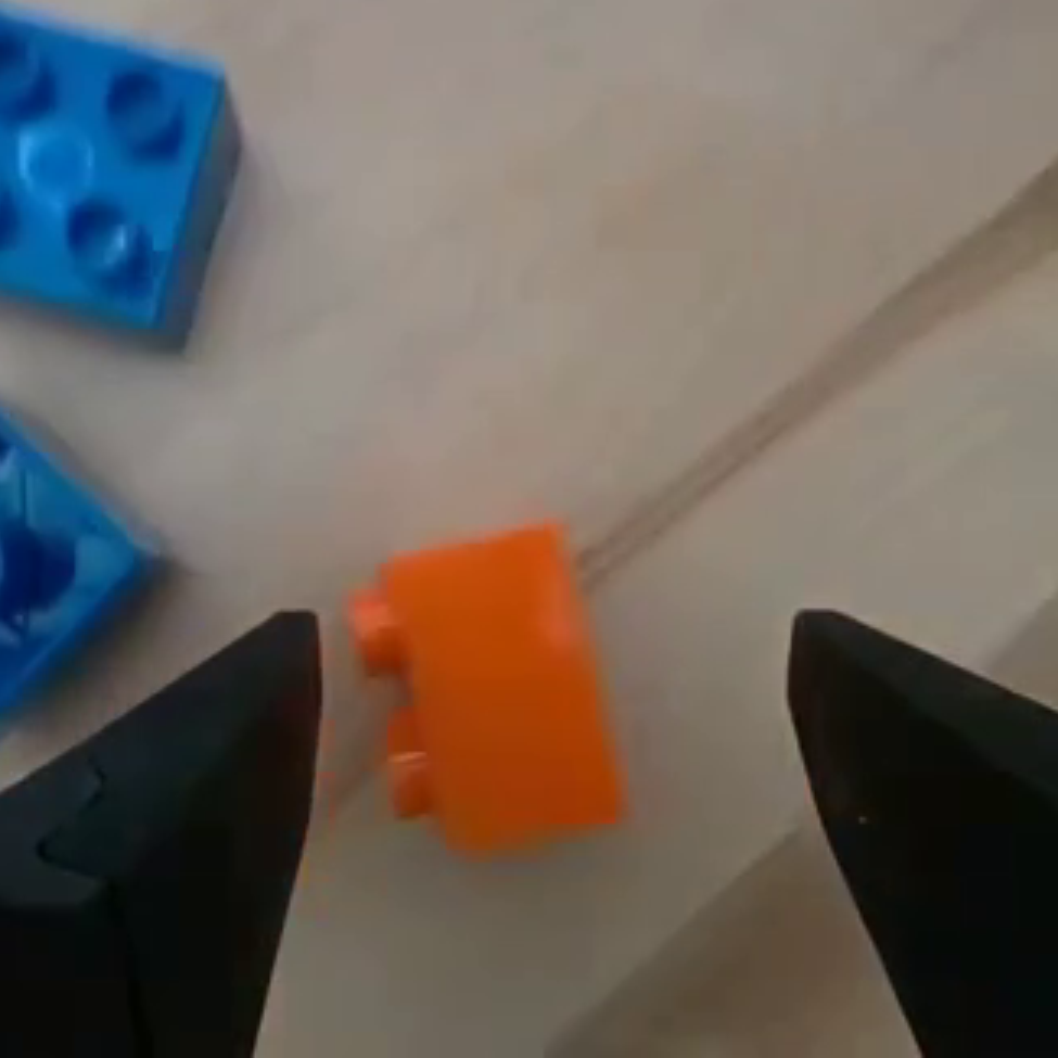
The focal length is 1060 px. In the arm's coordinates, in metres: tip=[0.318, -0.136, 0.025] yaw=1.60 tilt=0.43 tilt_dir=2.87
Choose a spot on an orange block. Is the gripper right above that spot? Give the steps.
Orange block: at (493, 730)
Going straight down, the gripper lands at: (521, 653)
Gap right in the picture: about -0.003 m
Gap up in the picture: about -0.009 m
Picture right, in the arm's axes = (cos(yaw), sin(yaw)) = (cos(1.60), sin(1.60)) = (-0.029, 1.000)
Picture up, in the arm's axes = (-sin(yaw), cos(yaw)) = (-1.000, -0.029)
Move = gap right * picture right + gap up * picture up = -0.003 * (-0.029, 1.000) + (-0.009) * (-1.000, -0.029) = (0.009, -0.003) m
Goal = tip + move = (0.318, -0.136) + (0.009, -0.003) = (0.327, -0.139) m
Distance to move = sqrt(0.009^2 + (-0.003)^2) = 0.009 m
Lined up (within 0.02 m)? 0.009 < 0.02, so yes
